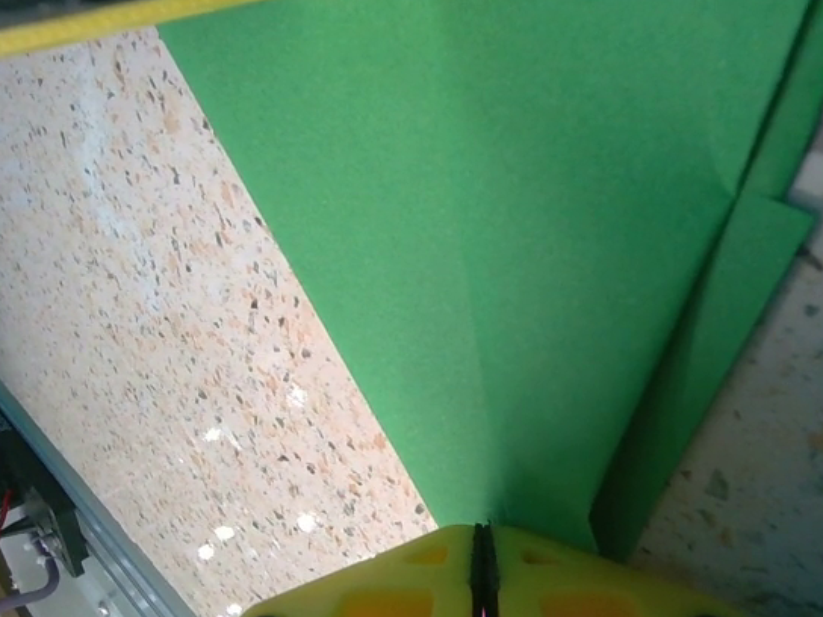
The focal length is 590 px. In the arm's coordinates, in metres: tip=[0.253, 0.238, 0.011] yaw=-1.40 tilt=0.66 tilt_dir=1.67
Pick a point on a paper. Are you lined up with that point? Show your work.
Paper: at (504, 207)
Going straight down, the gripper lands at: (502, 537)
Offset right in the picture ≈ 0.004 m
Offset up in the picture ≈ 0.055 m
Picture right, in the arm's axes = (cos(yaw), sin(yaw)) = (cos(-1.40), sin(-1.40)) = (0.170, -0.985)
Picture up, in the arm's axes = (-sin(yaw), cos(yaw)) = (0.985, 0.170)
Move = offset right · picture right + offset up · picture up = 0.004 · (0.170, -0.985) + 0.055 · (0.985, 0.170) = (0.055, 0.005) m
Goal = tip + move = (0.253, 0.238) + (0.055, 0.005) = (0.308, 0.243) m
Length of the move = √(0.055² + 0.005²) = 0.055 m
Lined up (within 0.02 m)? 0.055 ≥ 0.02, so no
